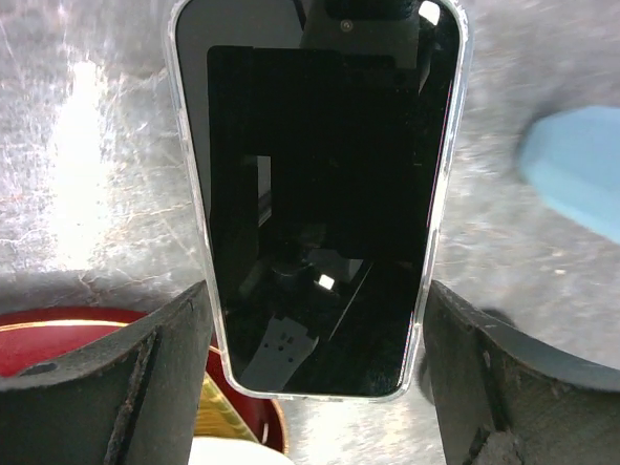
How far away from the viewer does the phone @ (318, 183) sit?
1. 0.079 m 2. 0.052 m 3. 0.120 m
3.
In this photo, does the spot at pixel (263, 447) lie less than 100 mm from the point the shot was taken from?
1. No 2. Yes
1.
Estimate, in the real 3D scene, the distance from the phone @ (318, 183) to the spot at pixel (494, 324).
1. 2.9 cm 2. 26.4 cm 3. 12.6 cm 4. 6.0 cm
4.
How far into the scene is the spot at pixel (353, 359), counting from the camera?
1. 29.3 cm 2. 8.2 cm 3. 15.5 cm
3.
